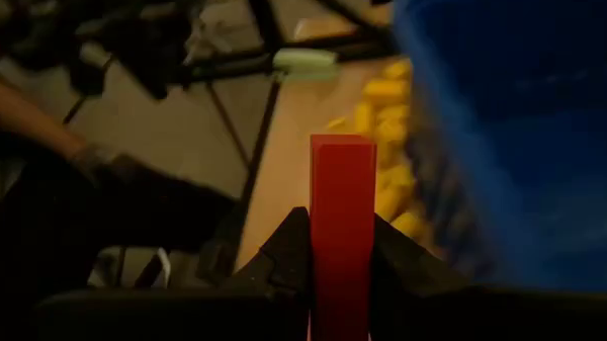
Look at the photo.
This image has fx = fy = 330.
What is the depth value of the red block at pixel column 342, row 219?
The camera is separated from the red block at pixel column 342, row 219 by 3.3 inches.

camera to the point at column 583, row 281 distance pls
The point at column 583, row 281 is at a depth of 13.0 inches.

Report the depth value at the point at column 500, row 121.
The picture puts the point at column 500, row 121 at a depth of 17.9 inches.

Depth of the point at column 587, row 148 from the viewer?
From the viewpoint of this photo, the point at column 587, row 148 is 15.9 inches away.

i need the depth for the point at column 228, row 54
The camera is separated from the point at column 228, row 54 by 28.8 inches.

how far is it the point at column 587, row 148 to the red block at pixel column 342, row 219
The real-world distance between the point at column 587, row 148 and the red block at pixel column 342, row 219 is approximately 18.4 inches.

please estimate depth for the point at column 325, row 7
From the lens, the point at column 325, row 7 is about 22.8 inches away.

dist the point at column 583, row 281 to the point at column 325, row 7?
In the real scene, the point at column 583, row 281 and the point at column 325, row 7 are separated by 20.8 inches, point to point.

